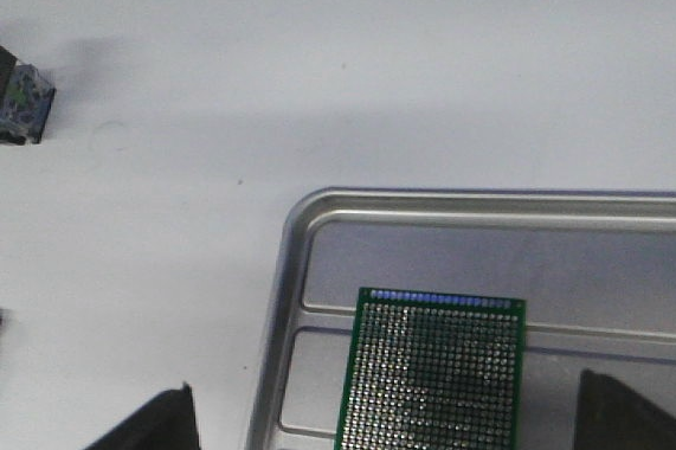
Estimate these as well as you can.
Query: Quick one: lateral offset from the jaws to the tray at (285, 351)?
Options: right: 3.5 centimetres | left: 3.5 centimetres
Result: left: 3.5 centimetres
Query: How far ahead of the fingertips, along the gripper's axis, is the tray at (285, 351)?
Options: 2.4 centimetres | 17.2 centimetres | 4.7 centimetres | 9.0 centimetres
Result: 9.0 centimetres
